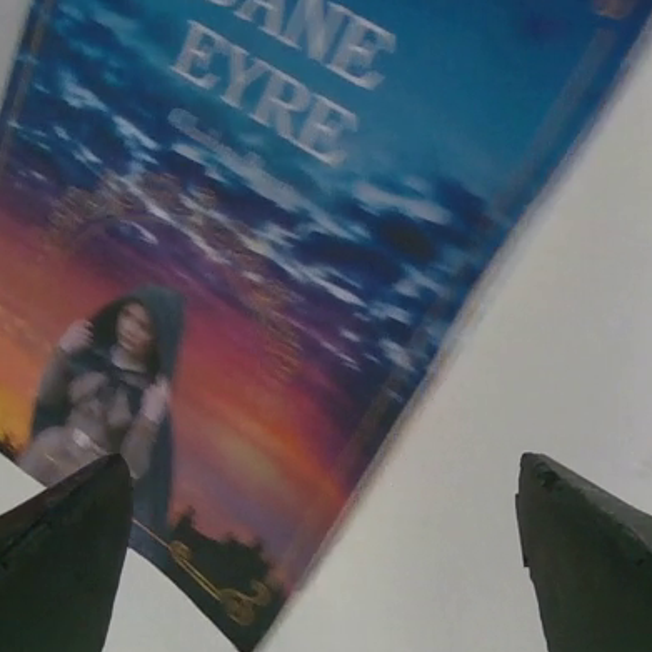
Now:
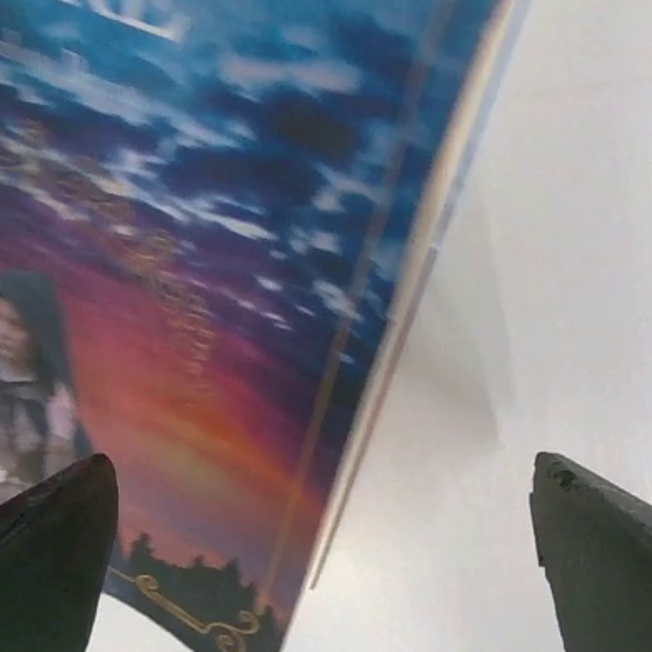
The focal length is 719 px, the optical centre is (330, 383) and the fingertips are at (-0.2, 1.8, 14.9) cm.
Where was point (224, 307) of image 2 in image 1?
[310, 345]
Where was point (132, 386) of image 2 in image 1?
[220, 388]
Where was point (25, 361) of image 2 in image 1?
[140, 354]
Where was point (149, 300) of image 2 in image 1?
[255, 329]
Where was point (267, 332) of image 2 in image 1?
[338, 368]
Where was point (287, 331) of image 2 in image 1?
[354, 369]
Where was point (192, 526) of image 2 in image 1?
[234, 504]
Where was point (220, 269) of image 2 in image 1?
[316, 318]
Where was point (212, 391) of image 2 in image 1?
[283, 402]
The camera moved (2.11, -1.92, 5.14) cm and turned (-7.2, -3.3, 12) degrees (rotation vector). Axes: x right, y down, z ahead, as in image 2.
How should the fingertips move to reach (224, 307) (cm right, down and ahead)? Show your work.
Same point in image 1: (310, 345)
Lens distortion: small
Corrected for the turn = (310, 345) rotated by (7.2, 3.3, -12) degrees = (334, 255)
Shift in x = 334 - 224 = 110 px
Pixels from centre = 334 - 330 = 4 px
Depth = (focal length * move right - pixels from centre * move ahead) / shift = (719 * 2.11 - 4 * 5.14) / 110 = (1517.09 - 20.56) / 110 = 1496.53 / 110 = 13.6 cm
Right of the camera = (x - centre x) * depth / focal length = (224 - 330) * 13.6 / 719 = -2.0 cm
Down from the camera = (y - centre y) * depth / focal length = (307 - 383) * 13.6 / 719 = -1.4 cm
Offset = (right, down, depth) - fingertips = (-2.0, -1.4, 13.6) - (-0.2, 1.8, 14.9) = (-1.8, -3.2, -1.3) cm
Would the fingertips close on that exact spot? no
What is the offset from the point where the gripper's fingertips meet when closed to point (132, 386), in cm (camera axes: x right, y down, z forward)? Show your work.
Same point in image 1: (220, 388)
Lens distortion: small
Corrected for the turn = (220, 388) rotated by (7.2, 3.3, -12) degrees = (255, 317)
Shift in x = 255 - 132 = 123 px
Pixels from centre = 255 - 330 = -75 px
Depth = (focal length * move right - pixels from centre * move ahead) / shift = (719 * 2.11 - (-75) * 5.14) / 123 = (1517.09 - (-385.5)) / 123 = 1902.59 / 123 = 15.5 cm
Right of the camera = (x - centre x) * depth / focal length = (132 - 330) * 15.5 / 719 = -4.3 cm
Down from the camera = (y - centre y) * depth / focal length = (386 - 383) * 15.5 / 719 = 0.1 cm
Offset = (right, down, depth) - fingertips = (-4.3, 0.1, 15.5) - (-0.2, 1.8, 14.9) = (-4.1, -1.7, 0.6) cm
Would the fingertips close on that exact spot? no
